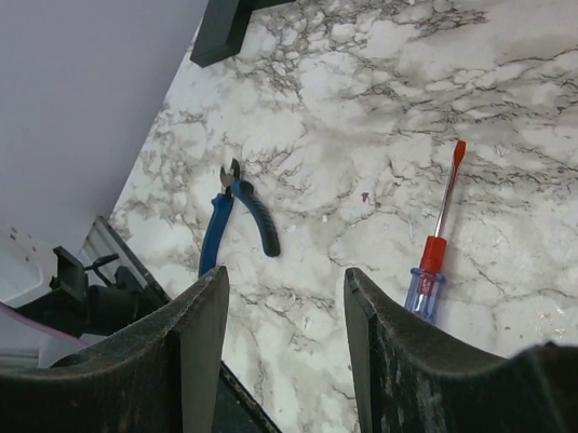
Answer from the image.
Question: Camera-wise, the spot at (341, 424) or the spot at (2, 34), which is closer?
Answer: The spot at (341, 424)

Question: Work out whether the spot at (381, 137) or the spot at (236, 334) is the more distant one.
Answer: The spot at (236, 334)

Question: From the camera, how far is the spot at (483, 272) (metres)?
Answer: About 0.276 m

